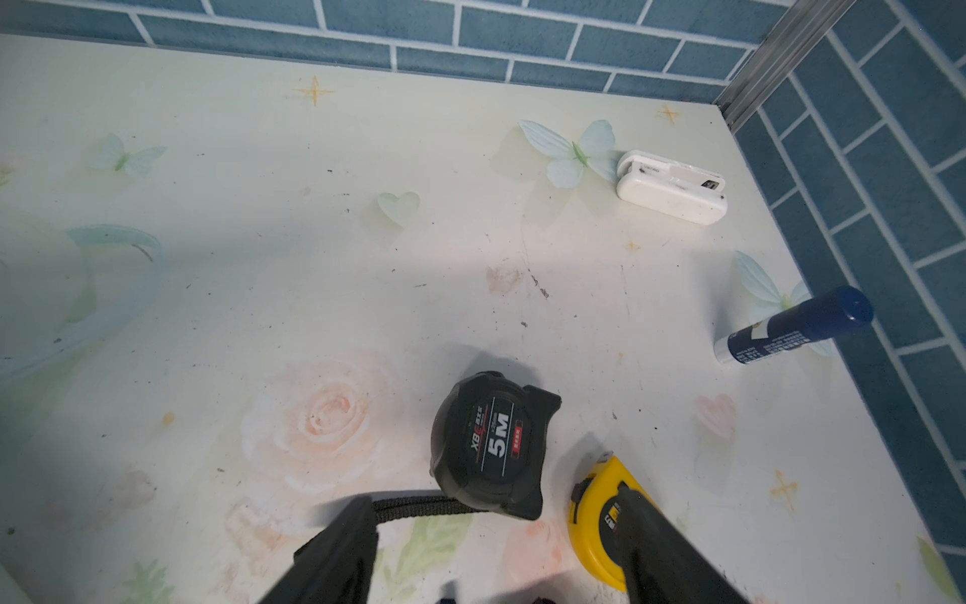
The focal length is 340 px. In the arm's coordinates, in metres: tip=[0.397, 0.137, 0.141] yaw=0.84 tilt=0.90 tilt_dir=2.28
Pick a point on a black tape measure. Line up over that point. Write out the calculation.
Black tape measure: pixel (491, 444)
Going straight down, the gripper lands at: (461, 494)
Gap right in the picture ≈ 0.015 m
Gap up in the picture ≈ 0.023 m
Picture right, in the arm's axes = (cos(yaw), sin(yaw)) = (cos(0.84), sin(0.84)) = (0.667, 0.745)
Picture up, in the arm's axes = (-sin(yaw), cos(yaw)) = (-0.745, 0.667)
Move = gap right · picture right + gap up · picture up = 0.015 · (0.667, 0.745) + 0.023 · (-0.745, 0.667) = (-0.007, 0.027) m
Goal = tip + move = (0.397, 0.137) + (-0.007, 0.027) = (0.390, 0.164) m
Distance to move = √((-0.007)² + 0.027²) = 0.028 m
Lined up before moving (within 0.02 m)? 0.028 ≥ 0.02, so no
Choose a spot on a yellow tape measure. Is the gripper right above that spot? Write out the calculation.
Yellow tape measure: pixel (592, 527)
Going straight down, the gripper lands at: (461, 494)
Gap right in the picture ≈ 0.078 m
Gap up in the picture ≈ -0.016 m
Picture right, in the arm's axes = (cos(yaw), sin(yaw)) = (cos(0.84), sin(0.84)) = (0.667, 0.745)
Picture up, in the arm's axes = (-sin(yaw), cos(yaw)) = (-0.745, 0.667)
Move = gap right · picture right + gap up · picture up = 0.078 · (0.667, 0.745) + (-0.016) · (-0.745, 0.667) = (0.064, 0.047) m
Goal = tip + move = (0.397, 0.137) + (0.064, 0.047) = (0.461, 0.184) m
Distance to move = √(0.064² + 0.047²) = 0.079 m
Lined up (within 0.02 m)? 0.079 ≥ 0.02, so no
